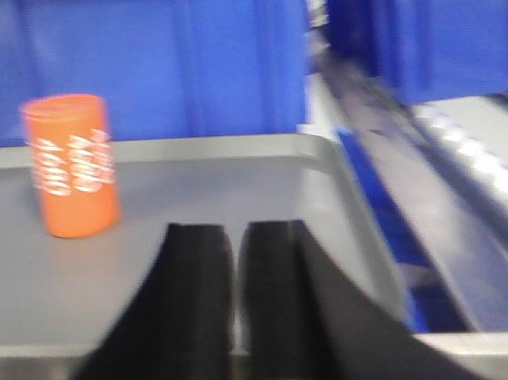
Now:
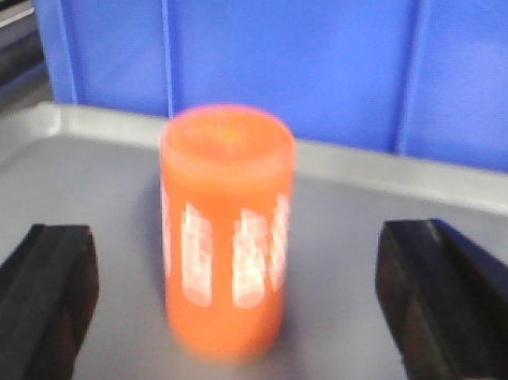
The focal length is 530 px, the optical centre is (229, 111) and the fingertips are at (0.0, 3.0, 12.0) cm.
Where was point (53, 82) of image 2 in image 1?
out of view
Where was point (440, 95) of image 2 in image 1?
[212, 97]
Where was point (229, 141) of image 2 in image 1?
[59, 104]
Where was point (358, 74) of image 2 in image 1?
[161, 91]
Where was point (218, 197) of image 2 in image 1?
[55, 129]
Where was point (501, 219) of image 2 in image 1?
[258, 159]
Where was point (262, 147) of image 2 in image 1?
[78, 104]
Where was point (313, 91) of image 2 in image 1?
[137, 108]
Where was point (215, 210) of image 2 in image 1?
[55, 137]
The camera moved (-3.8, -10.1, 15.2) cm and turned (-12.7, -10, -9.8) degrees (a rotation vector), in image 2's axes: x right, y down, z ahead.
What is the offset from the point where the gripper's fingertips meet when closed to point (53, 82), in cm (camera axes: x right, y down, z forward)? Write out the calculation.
Same point in image 1: out of view, so can't triangulate
Depth ≈ 35.3 cm
Right of the camera = (x − centre x) × depth ÷ focal length = (53 − 229) × 35.3 ÷ 530 = -11.7 cm
Down from the camera = (y − centre y) × depth ÷ focal length = (82 − 111) × 35.3 ÷ 530 = -1.9 cm
From the fingertips = (right, down, depth) − fingertips = (-11.7, -1.9, 35.3) − (0.0, 3.0, 12.0) = (-11.7, -4.9, 23.3) cm
Between the fingers? no
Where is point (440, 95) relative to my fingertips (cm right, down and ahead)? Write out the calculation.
Same point in image 1: (212, 97)
Lens distortion: small
Corrected for the turn = (212, 97) rotated by (12.7, 10, 9.8) degrees = (319, -18)
Parallax in x = 319 − 440 = -121 px
Pixels from centre = 319 − 229 = 90 px
Depth = (focal length × move right − pixels from centre × move ahead) ÷ parallax = (530 × (-3.8) − 90 × 15.2) ÷ (-121) = (-2014 − 1368) ÷ (-121) = -3382 ÷ (-121) = 28.0 cm
Right of the camera = (x − centre x) × depth ÷ focal length = (440 − 229) × 28.0 ÷ 530 = 11.1 cm
Down from the camera = (y − centre y) × depth ÷ focal length = (95 − 111) × 28.0 ÷ 530 = -0.8 cm
From the fingertips = (right, down, depth) − fingertips = (11.1, -0.8, 28.0) − (0.0, 3.0, 12.0) = (11.1, -3.8, 16.0) cm
Between the fingers? no
